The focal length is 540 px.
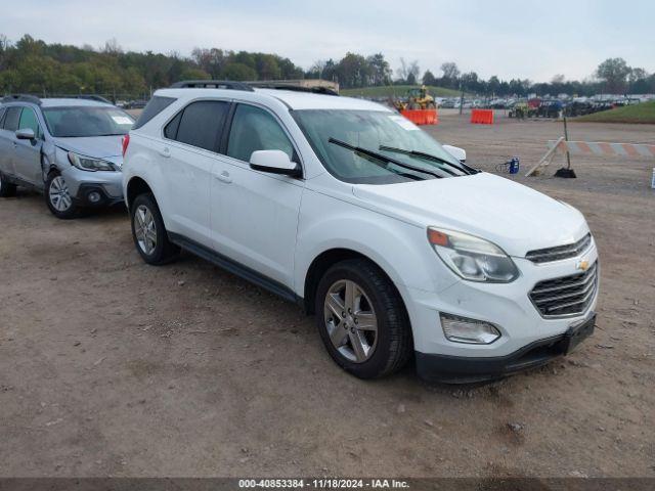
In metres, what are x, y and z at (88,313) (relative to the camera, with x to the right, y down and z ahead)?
(-2.03, 0.58, 4.55)

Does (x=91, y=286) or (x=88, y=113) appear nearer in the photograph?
(x=91, y=286)

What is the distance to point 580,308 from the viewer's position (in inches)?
128

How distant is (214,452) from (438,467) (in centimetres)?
117

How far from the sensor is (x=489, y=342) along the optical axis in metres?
2.97

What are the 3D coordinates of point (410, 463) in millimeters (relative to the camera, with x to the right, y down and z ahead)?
(434, 1138, 2787)

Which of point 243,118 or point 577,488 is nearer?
point 577,488

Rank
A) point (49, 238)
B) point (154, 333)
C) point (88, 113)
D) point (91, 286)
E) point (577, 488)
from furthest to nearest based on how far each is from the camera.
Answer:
point (88, 113)
point (49, 238)
point (91, 286)
point (154, 333)
point (577, 488)

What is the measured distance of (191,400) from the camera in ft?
10.8

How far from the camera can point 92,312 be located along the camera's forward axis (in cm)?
457

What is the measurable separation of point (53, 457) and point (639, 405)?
3392 mm

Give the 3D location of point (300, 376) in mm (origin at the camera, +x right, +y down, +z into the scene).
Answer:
(-181, 880, 3582)

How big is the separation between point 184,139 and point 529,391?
11.7ft

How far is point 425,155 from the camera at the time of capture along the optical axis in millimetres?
4289

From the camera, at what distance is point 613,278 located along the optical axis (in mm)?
5461

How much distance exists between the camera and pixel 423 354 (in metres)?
3.08

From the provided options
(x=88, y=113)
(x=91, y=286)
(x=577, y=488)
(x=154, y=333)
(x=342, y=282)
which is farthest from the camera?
(x=88, y=113)

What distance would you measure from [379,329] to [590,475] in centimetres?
132

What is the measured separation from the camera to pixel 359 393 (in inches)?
133

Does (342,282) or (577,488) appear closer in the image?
(577,488)

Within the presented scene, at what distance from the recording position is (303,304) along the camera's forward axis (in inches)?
151

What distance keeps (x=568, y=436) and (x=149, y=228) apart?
426 centimetres

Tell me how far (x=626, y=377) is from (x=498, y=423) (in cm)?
115
